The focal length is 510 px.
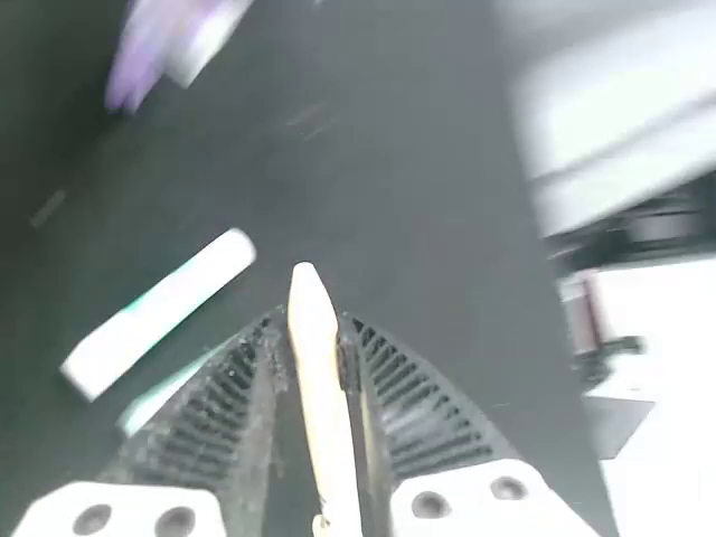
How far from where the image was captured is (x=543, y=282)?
0.422 meters

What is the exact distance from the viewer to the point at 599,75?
496 millimetres

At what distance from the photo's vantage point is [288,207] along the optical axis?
288 mm

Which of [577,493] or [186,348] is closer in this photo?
[186,348]

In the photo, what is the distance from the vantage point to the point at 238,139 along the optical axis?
0.896 ft

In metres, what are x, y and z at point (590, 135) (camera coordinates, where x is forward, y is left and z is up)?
(0.523, -0.245, 0.129)

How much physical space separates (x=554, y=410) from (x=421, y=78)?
278 mm

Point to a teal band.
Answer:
(157, 317)

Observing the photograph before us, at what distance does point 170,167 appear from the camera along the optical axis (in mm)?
251

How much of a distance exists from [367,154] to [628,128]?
1.141 feet

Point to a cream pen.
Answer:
[319, 393]

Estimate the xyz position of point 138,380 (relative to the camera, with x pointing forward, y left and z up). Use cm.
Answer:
(23.1, 9.7, -5.4)

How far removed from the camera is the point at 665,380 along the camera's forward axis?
4.769 ft

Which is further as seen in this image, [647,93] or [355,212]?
[647,93]

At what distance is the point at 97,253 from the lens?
0.228 meters

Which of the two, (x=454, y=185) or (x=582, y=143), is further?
(x=582, y=143)

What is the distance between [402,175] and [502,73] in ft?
0.518

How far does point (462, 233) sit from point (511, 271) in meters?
0.060

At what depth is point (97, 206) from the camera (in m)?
0.230
